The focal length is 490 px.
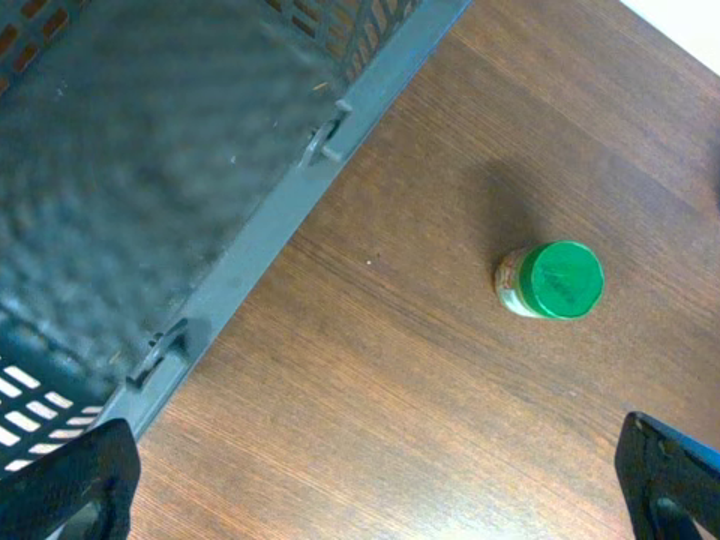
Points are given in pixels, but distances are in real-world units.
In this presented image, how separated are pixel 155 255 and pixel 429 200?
0.26 meters

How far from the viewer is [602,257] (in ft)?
1.63

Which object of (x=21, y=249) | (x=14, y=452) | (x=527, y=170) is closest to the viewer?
(x=14, y=452)

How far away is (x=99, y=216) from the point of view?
0.44m

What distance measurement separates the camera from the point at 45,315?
432 millimetres

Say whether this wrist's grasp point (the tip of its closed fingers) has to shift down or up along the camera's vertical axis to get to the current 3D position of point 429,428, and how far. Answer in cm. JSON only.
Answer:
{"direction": "down", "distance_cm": 11.9}

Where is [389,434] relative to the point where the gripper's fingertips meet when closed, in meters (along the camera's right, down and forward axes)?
(0.025, 0.122, 0.366)

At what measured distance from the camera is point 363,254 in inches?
18.42

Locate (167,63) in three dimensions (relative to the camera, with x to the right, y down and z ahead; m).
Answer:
(-0.177, -0.191, 0.456)

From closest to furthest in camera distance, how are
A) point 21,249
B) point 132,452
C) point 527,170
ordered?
point 132,452 < point 21,249 < point 527,170

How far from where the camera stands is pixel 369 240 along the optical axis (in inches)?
18.49

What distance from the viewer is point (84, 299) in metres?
0.44

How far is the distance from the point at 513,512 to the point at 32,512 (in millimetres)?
492

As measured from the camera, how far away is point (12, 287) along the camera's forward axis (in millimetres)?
431

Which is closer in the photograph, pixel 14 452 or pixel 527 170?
pixel 14 452

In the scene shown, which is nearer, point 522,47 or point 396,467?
point 396,467

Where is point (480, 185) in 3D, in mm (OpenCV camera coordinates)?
(122, -85, 486)

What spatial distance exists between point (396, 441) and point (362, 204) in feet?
0.75

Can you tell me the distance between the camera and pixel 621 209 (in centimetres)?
50.2

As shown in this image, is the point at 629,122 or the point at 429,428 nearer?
the point at 429,428

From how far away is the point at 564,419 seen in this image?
1.581ft

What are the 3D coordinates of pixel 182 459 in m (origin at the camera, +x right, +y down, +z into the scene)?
(-0.158, 0.169, 0.440)

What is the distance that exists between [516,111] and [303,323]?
30.4 centimetres

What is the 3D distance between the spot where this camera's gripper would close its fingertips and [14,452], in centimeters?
33.1

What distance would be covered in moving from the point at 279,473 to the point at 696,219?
0.51 metres

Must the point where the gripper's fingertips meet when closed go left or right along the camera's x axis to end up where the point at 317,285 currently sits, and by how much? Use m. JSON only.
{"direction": "left", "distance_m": 0.043}

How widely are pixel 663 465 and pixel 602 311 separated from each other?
461 mm
